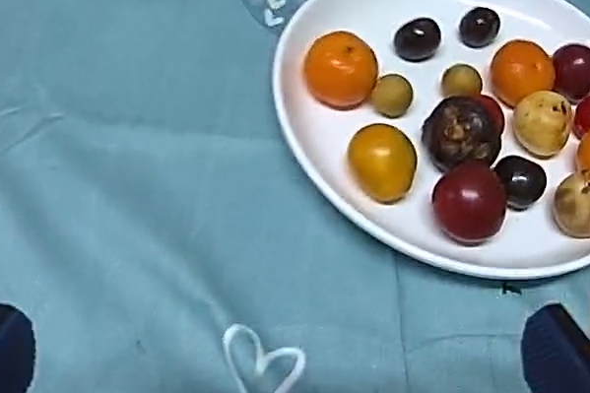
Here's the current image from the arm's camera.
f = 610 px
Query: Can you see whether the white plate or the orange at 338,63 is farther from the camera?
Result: white plate
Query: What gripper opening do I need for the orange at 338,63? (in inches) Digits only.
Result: 1.7
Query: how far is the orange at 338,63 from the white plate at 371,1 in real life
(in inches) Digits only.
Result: 3.6
